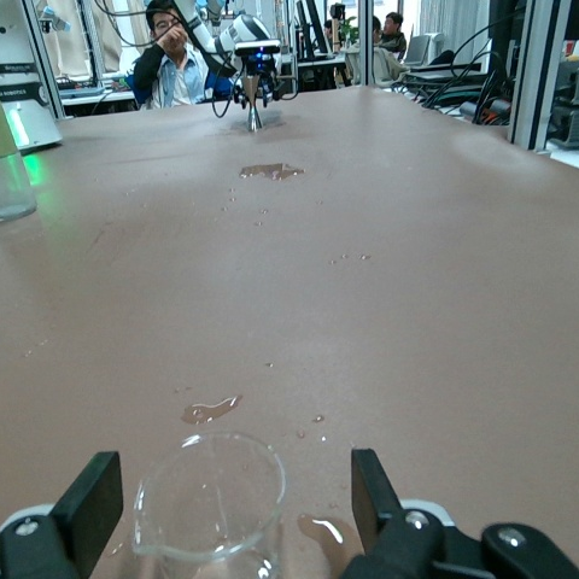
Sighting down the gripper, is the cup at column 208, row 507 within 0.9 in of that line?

No

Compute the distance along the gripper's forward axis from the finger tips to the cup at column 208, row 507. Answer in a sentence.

Along the gripper's pointing direction, the cup at column 208, row 507 lies ahead of the fingertips by 48 mm.

